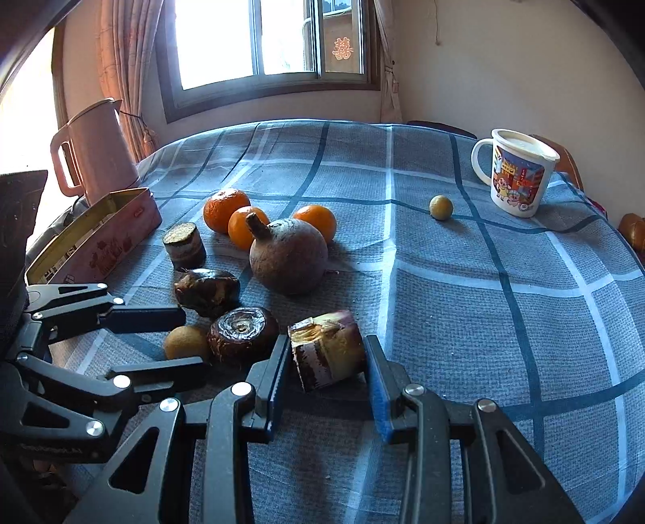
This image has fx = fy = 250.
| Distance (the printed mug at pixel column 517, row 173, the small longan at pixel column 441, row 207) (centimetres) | 12.4 |
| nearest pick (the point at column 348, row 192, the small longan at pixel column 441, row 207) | small longan at pixel column 441, row 207 |
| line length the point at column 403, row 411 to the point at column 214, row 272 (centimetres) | 12.8 |
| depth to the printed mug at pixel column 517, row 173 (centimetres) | 20.7 |
